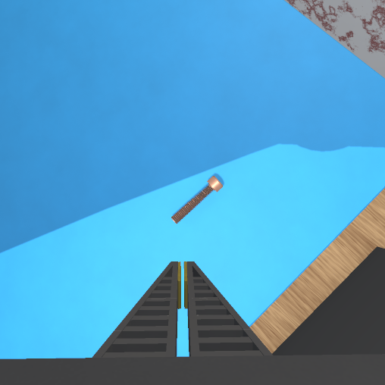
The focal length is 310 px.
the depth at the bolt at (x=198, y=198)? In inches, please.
15.1 in, roughly.
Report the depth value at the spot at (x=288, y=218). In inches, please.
15.1 in.
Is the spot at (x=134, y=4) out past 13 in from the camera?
yes
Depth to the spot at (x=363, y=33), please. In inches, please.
Close to 27.2 in.
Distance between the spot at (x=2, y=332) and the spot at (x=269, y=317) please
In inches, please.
Straight line: 37.0 in.
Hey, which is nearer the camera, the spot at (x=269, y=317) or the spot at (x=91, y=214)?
Should be the spot at (x=91, y=214).
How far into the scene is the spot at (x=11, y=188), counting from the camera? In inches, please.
The depth is 16.8 in.
